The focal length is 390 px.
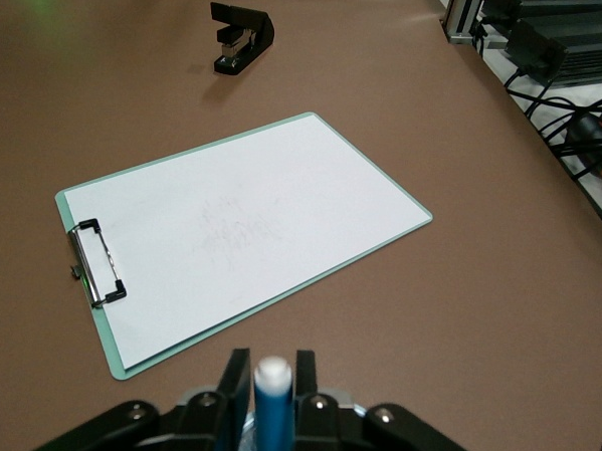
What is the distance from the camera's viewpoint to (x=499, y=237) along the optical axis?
0.371m

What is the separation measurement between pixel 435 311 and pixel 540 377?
0.275 ft

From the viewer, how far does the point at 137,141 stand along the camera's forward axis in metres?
0.451

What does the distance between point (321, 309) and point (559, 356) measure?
0.603 feet

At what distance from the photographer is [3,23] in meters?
0.655

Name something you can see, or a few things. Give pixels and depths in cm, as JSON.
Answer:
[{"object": "black stapler", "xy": [240, 38], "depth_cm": 56.9}, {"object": "blue marker", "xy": [275, 417], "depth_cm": 13.6}, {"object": "clipboard", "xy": [239, 226], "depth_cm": 36.4}]

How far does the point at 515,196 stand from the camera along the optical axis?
0.413m

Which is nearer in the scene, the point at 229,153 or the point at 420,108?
the point at 229,153

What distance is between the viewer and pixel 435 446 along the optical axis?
0.096 m

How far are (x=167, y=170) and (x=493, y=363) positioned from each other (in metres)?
0.353

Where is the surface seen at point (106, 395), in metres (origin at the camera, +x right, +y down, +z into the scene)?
(-0.132, 0.115, 0.258)

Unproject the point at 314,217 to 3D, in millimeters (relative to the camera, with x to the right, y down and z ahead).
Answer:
(13, -8, 377)

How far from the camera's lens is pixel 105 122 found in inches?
18.69

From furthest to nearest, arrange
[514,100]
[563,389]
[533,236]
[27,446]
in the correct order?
[514,100]
[533,236]
[563,389]
[27,446]

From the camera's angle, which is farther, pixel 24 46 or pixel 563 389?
pixel 24 46

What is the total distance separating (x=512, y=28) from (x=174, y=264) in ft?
2.380

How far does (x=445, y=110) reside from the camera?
52.4 centimetres

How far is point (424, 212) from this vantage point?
1.276 ft
